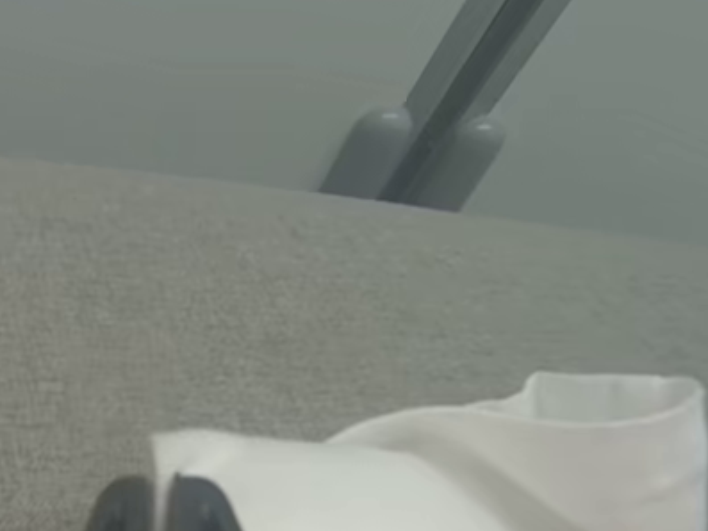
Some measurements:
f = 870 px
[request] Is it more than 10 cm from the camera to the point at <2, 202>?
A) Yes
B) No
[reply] A
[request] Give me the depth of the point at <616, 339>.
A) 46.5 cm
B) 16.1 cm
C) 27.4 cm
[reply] C
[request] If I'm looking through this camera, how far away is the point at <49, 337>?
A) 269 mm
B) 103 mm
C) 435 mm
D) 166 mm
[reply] D
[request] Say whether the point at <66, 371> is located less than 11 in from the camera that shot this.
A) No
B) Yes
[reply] B
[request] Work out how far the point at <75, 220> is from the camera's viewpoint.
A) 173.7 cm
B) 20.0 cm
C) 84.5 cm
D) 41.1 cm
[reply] B
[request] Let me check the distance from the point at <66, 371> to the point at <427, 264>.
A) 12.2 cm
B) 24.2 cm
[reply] A
